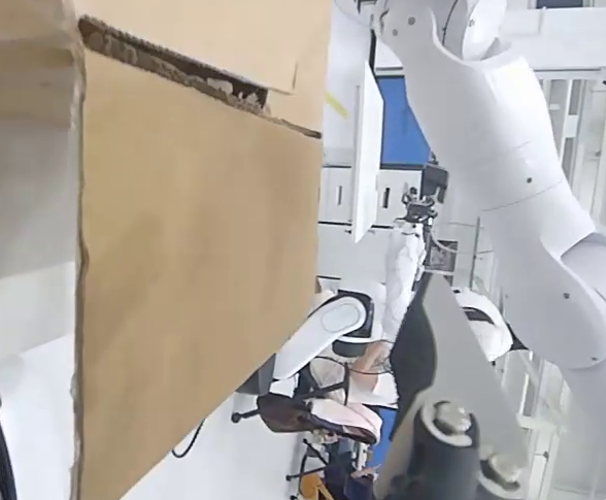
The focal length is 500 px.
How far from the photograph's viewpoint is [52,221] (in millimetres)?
307

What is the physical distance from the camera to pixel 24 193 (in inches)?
10.99

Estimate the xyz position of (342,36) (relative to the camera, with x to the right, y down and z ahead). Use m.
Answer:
(0.364, -2.031, 4.900)

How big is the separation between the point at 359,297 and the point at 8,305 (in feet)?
6.216

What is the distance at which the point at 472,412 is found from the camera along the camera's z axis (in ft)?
0.307

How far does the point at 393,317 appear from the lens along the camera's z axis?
1.989m

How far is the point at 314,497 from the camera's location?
4742 mm

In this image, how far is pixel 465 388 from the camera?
98mm

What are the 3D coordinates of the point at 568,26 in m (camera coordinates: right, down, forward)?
(2.573, -2.206, 5.453)

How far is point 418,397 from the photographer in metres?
0.094

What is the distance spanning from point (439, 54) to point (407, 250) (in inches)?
60.46

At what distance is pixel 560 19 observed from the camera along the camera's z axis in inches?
216.06

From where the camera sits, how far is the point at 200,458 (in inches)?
99.23

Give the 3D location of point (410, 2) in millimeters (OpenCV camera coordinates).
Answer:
(91, -215, 458)
